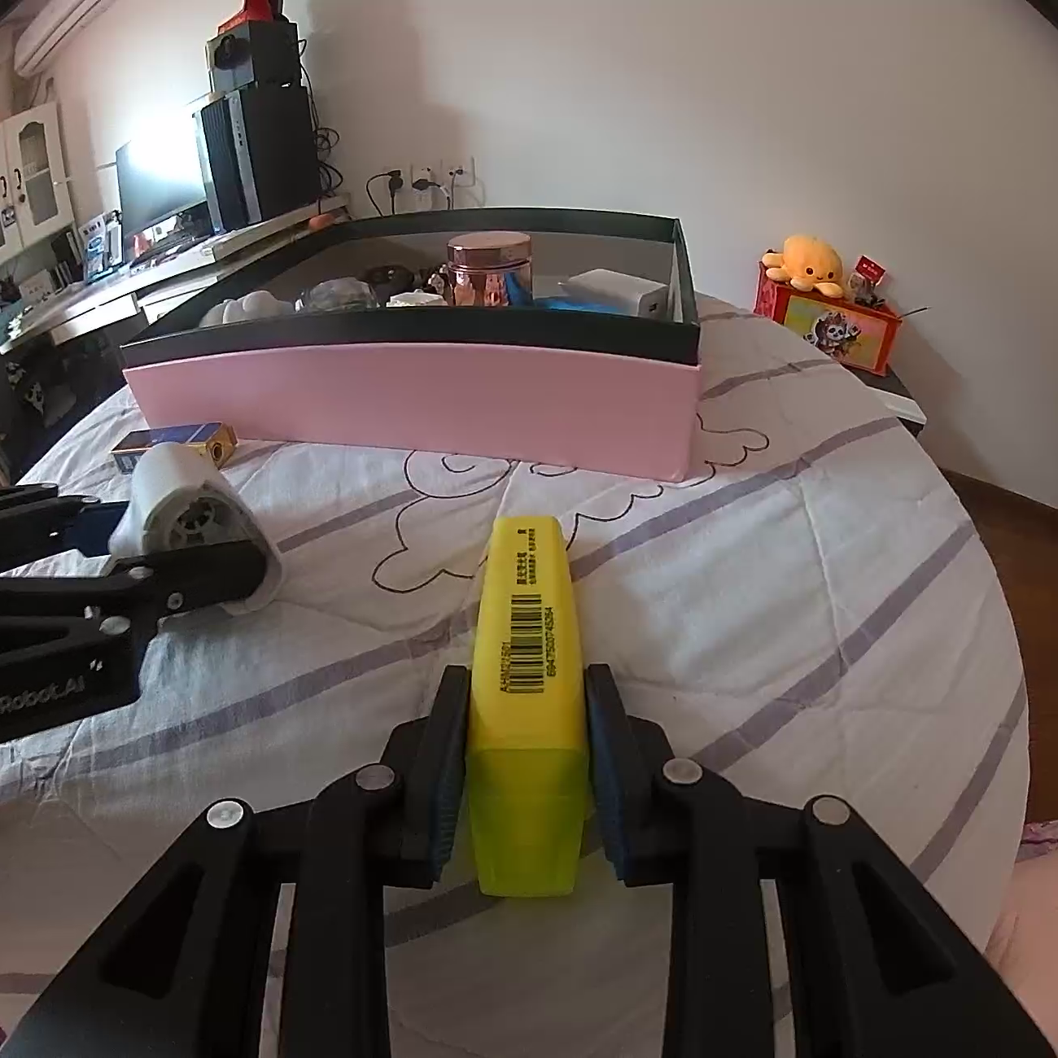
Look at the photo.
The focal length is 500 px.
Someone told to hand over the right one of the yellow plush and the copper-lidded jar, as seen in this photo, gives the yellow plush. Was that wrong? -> No
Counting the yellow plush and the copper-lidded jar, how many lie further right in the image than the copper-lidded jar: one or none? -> One
